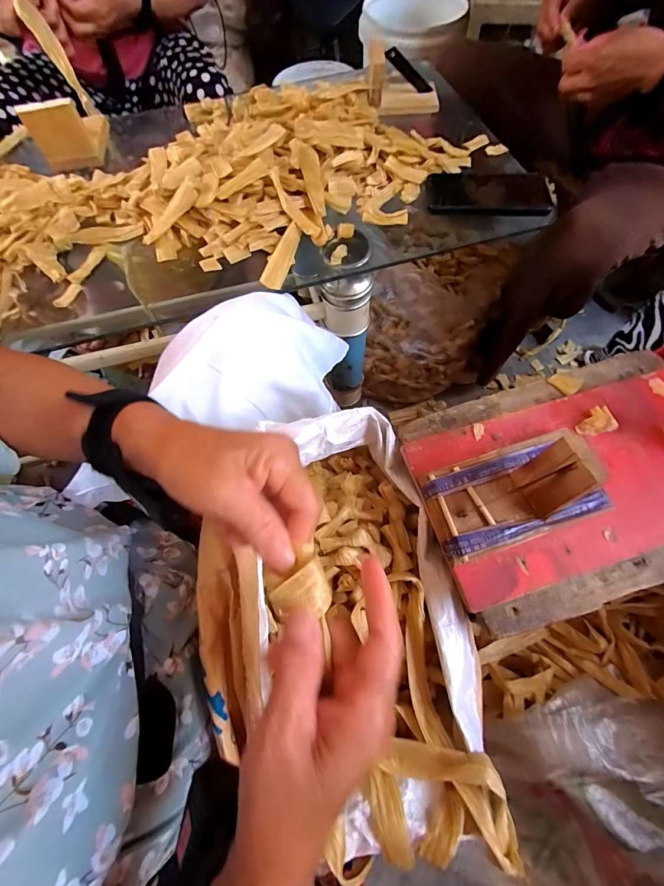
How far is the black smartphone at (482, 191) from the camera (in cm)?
51.0
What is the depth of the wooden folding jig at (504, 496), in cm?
31.4
